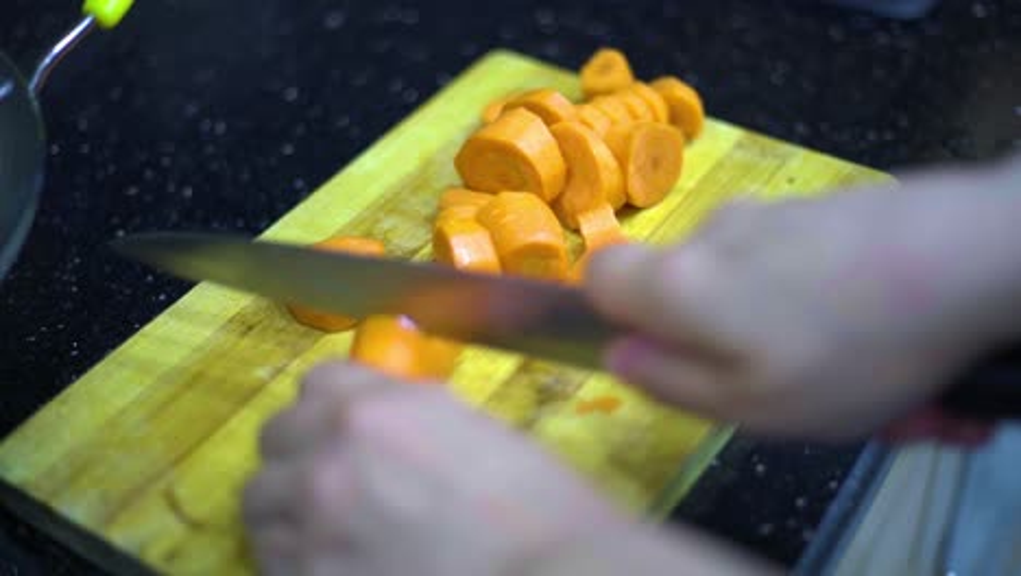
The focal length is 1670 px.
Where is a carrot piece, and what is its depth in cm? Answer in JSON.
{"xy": [513, 158], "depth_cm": 65.5}
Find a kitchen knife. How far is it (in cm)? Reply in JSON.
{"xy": [393, 291], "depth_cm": 57.4}
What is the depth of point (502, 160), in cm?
66.0
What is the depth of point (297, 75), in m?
0.808
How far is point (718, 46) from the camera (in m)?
0.830
